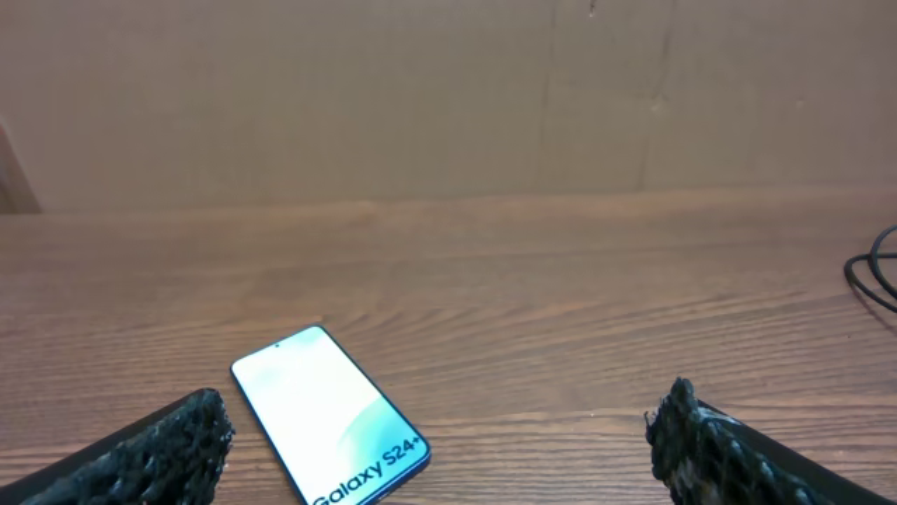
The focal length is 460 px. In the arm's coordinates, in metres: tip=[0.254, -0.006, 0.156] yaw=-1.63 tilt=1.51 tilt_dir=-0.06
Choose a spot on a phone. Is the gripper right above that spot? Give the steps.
Phone: pixel (325, 407)
Where the gripper would land: below the image
Error right in the image ~ -0.083 m
Error up in the image ~ 0.142 m
Image right, in the arm's axes = (cos(yaw), sin(yaw)) = (cos(-1.63), sin(-1.63)) = (-0.059, -0.998)
Image up, in the arm's axes = (-sin(yaw), cos(yaw)) = (0.998, -0.059)
Move = error right * image right + error up * image up = -0.083 * (-0.059, -0.998) + 0.142 * (0.998, -0.059) = (0.147, 0.074) m
Target = tip + move = (0.254, -0.006) + (0.147, 0.074) = (0.401, 0.068) m
Length of the move = sqrt(0.147**2 + 0.074**2) = 0.165 m
Lined up (within 0.02 m)? 0.165 >= 0.02, so no
